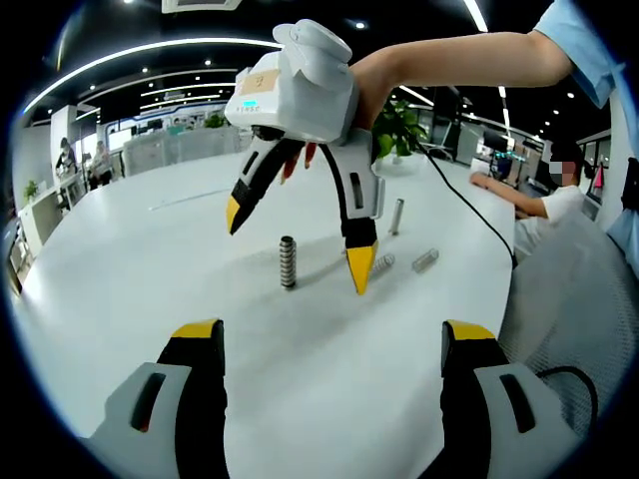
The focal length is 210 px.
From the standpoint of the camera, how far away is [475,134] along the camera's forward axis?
424.5 cm

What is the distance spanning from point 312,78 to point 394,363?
0.202 meters

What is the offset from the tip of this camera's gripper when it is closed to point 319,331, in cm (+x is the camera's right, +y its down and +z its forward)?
(-1.2, 2.6, 5.2)

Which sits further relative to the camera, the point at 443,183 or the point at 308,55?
the point at 443,183

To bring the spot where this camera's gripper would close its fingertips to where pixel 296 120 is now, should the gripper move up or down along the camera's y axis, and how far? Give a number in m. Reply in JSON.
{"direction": "up", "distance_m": 0.117}

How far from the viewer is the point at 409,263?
0.263m

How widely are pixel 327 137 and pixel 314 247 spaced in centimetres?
18.1

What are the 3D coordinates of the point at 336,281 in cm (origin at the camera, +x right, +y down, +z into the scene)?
(0.9, 5.3, 22.6)

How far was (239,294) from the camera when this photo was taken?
0.638 ft

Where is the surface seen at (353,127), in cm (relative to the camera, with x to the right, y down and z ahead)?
(1.9, -8.0, 14.5)

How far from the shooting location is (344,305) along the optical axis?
197mm

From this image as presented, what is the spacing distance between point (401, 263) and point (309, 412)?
20.8 centimetres

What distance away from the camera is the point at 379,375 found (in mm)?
131

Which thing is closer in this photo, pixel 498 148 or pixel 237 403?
pixel 237 403

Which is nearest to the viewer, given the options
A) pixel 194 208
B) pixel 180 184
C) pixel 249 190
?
pixel 249 190

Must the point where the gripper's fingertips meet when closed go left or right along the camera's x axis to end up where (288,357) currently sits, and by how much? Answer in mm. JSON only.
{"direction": "left", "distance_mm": 35}

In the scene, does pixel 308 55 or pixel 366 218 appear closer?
pixel 308 55

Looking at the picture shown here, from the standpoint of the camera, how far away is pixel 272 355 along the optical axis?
142mm

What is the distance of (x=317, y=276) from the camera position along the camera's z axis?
0.758 feet

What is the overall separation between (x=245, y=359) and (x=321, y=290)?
105mm

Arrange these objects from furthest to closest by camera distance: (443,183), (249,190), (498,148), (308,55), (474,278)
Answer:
(498,148) → (443,183) → (474,278) → (249,190) → (308,55)

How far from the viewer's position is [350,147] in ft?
0.471

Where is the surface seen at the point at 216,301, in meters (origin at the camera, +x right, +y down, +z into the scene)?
(-0.111, 0.068, 0.180)

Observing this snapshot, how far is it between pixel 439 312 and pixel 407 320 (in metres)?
0.041

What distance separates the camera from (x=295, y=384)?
0.122 meters

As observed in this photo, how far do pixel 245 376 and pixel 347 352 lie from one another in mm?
83

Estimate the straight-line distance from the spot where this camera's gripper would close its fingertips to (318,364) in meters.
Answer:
0.050
